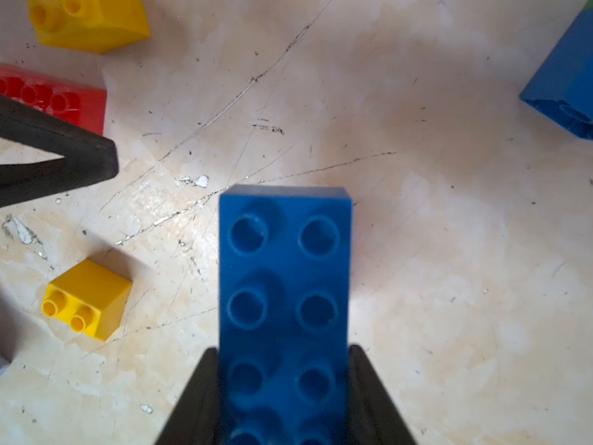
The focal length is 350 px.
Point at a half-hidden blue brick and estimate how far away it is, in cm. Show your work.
Location: (283, 228)
Edges: (220, 326), (346, 329)
Size in the image = √((346 − 220)² + (329 − 326)²) = 126 px
True size ≈ 3.0 cm
Distance from the camera = focal length × true size ÷ size in the image = 350 × 3.0 ÷ 126 = 8.3 cm
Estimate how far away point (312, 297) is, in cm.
8.2
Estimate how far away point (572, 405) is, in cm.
17.4
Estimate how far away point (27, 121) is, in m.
0.112
